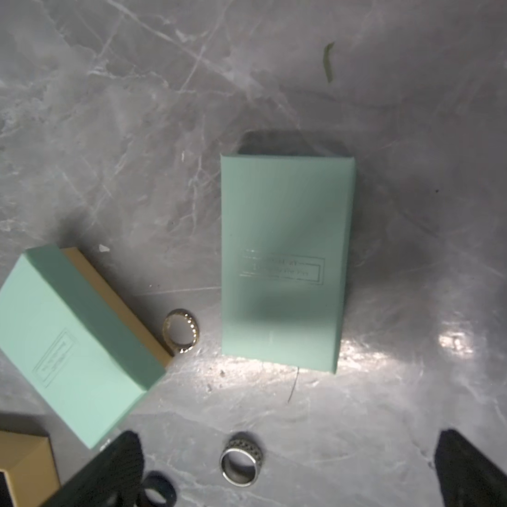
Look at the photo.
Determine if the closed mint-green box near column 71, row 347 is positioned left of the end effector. yes
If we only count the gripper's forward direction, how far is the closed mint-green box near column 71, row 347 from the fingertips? 0.050 meters more.
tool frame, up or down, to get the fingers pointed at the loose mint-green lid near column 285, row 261 Go up.
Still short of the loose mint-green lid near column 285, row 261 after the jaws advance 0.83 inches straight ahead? yes
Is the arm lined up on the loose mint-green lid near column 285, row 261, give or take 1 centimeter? no
